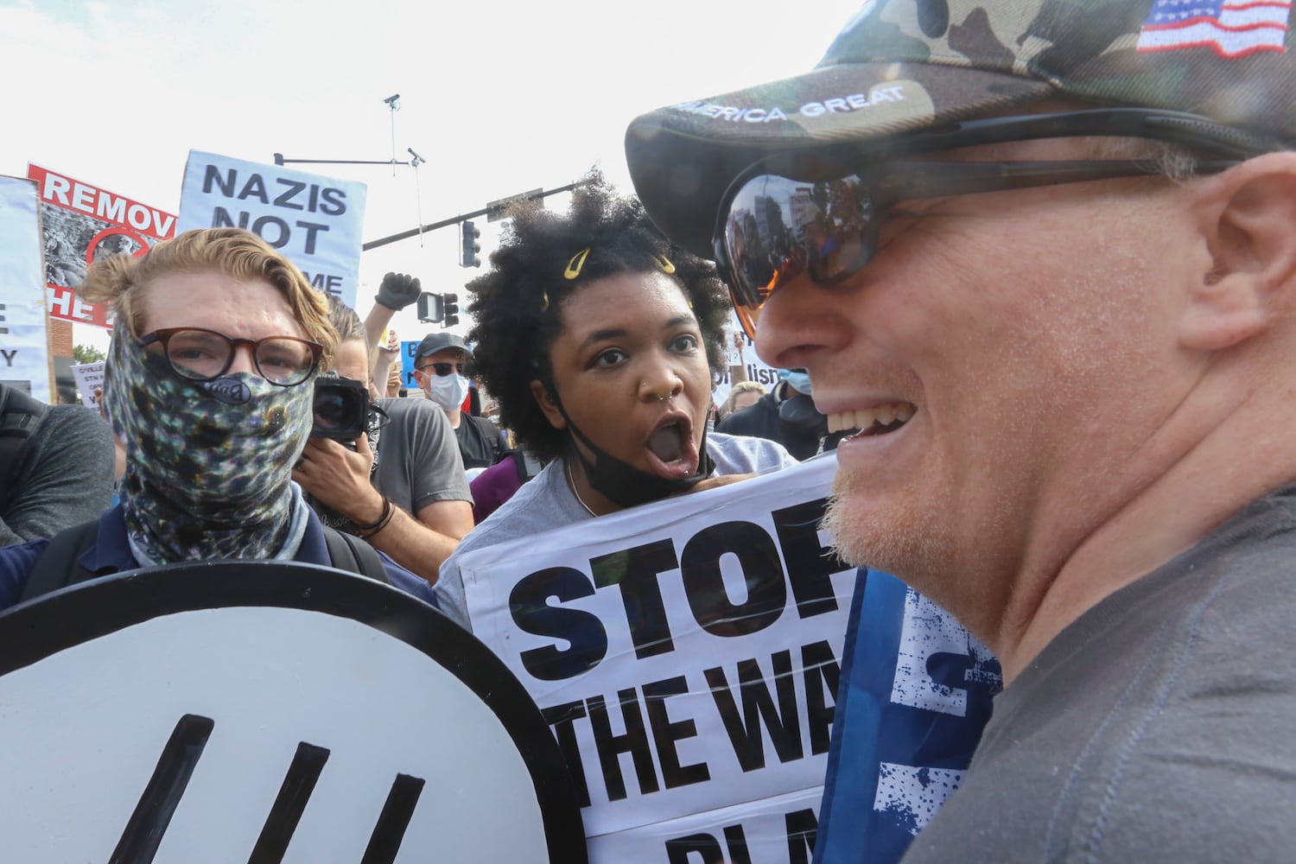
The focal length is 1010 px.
width (the camouflage bandana face covering) (cm) = 21
the camouflage bandana face covering distance from viewpoint (cm) = 75
